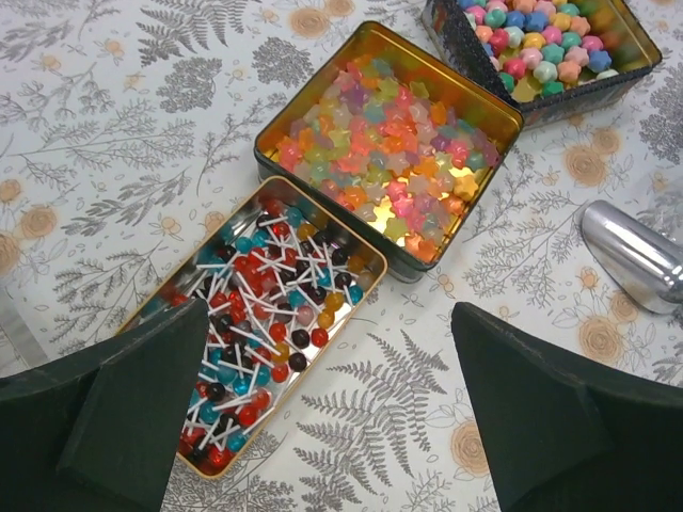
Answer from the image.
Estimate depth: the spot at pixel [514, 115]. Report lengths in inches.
14.2 inches.

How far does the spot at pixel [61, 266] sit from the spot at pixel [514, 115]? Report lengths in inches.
15.7 inches.

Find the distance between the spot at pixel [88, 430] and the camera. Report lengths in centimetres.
7.8 centimetres.

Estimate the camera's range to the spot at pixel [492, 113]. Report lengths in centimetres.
37.4 centimetres.

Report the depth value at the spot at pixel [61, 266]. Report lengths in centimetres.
33.2 centimetres.

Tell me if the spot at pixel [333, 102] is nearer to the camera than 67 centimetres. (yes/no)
Yes.

